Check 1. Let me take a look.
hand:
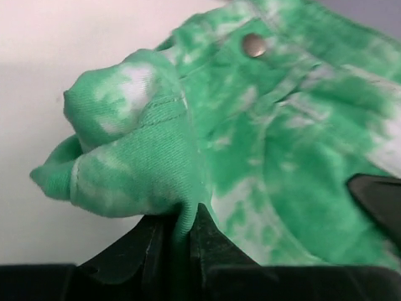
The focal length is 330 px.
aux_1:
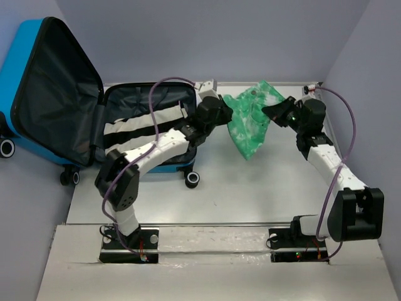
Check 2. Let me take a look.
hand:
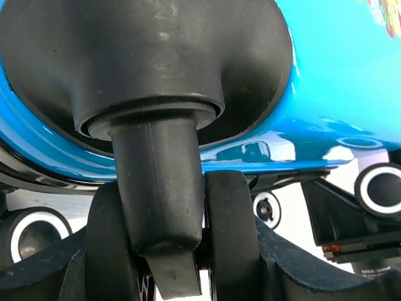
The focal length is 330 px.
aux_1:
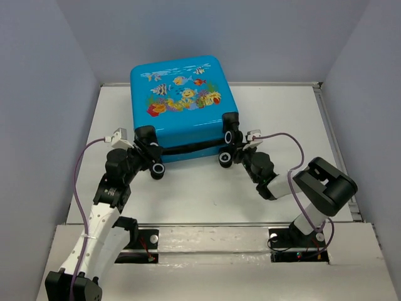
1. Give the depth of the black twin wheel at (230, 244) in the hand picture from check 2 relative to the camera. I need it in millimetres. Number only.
99
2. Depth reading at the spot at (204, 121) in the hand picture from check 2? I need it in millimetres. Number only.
96
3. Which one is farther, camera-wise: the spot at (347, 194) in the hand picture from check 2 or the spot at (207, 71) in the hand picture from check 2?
spot at (347, 194) in the hand picture from check 2
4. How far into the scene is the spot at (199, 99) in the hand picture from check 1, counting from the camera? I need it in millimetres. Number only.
184
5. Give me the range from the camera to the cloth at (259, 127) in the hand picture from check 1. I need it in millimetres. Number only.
209
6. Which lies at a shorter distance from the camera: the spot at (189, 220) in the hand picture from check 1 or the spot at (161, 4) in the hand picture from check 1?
spot at (189, 220) in the hand picture from check 1
